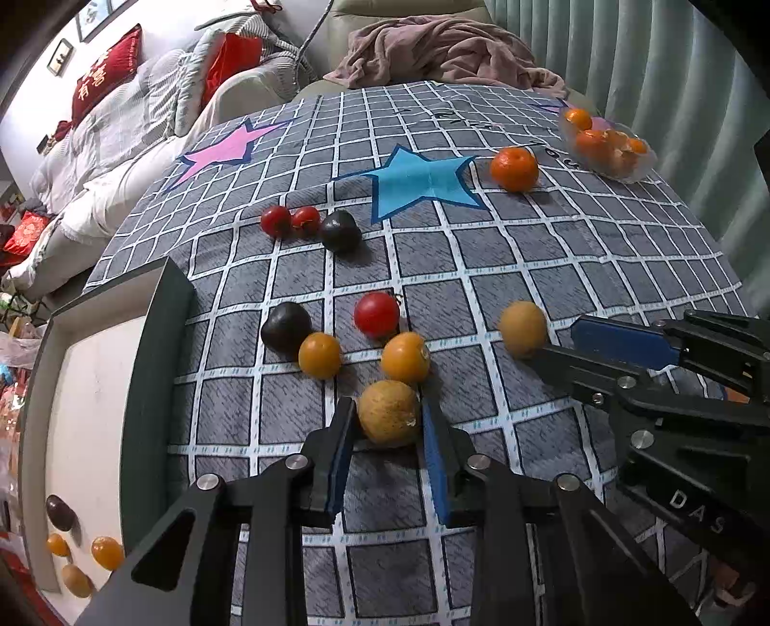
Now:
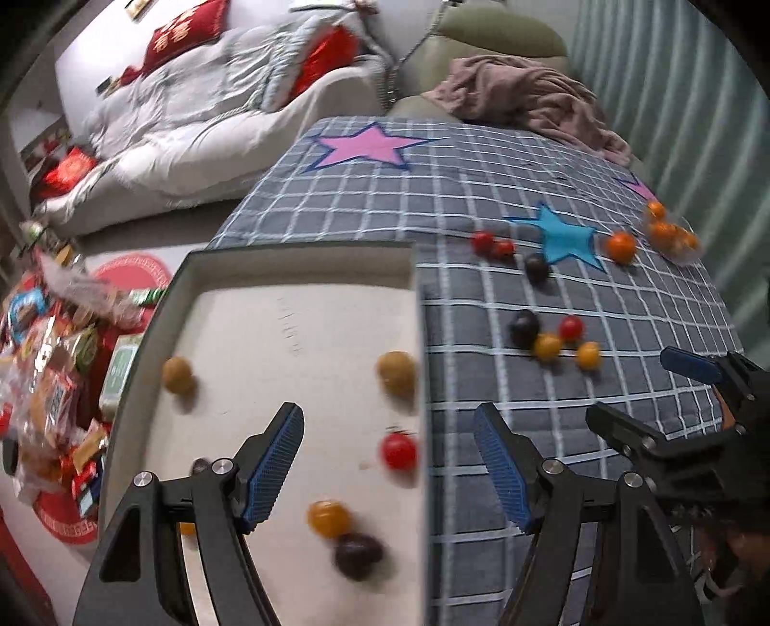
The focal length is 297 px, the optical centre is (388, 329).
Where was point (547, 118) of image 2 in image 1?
[461, 67]
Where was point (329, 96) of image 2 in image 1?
[223, 105]
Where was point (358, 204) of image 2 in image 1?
[184, 219]
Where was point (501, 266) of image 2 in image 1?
[301, 244]
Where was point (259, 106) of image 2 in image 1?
[173, 132]
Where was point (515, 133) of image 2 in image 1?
[403, 85]
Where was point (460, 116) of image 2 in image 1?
[361, 88]
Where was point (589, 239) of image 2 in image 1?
[461, 170]
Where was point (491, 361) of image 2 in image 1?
[248, 387]
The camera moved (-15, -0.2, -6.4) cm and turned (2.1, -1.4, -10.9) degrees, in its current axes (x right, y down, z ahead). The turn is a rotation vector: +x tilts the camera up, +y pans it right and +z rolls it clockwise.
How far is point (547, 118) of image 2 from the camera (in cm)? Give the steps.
Same point in image 1: (461, 67)
Lens distortion: too large to triangulate
Depth by eye ≈ 67.1 cm
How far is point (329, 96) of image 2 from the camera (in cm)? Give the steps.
Same point in image 1: (223, 105)
Lens distortion: too large to triangulate
Depth by eye ≈ 67.6 cm
